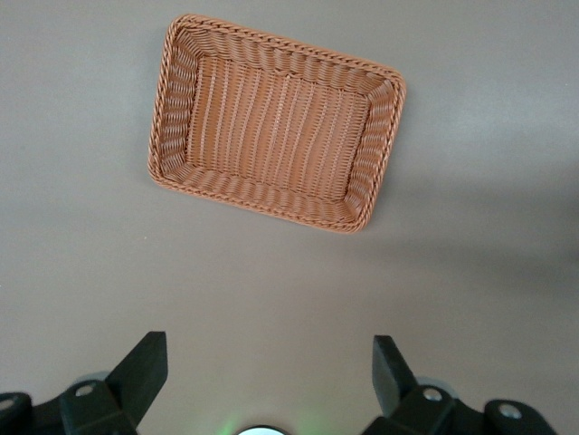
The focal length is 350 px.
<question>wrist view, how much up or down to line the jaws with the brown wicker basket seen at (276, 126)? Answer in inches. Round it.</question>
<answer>7 in up.</answer>
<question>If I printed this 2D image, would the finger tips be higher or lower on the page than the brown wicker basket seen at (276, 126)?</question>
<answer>Lower.</answer>
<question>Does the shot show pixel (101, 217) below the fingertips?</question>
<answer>No.</answer>
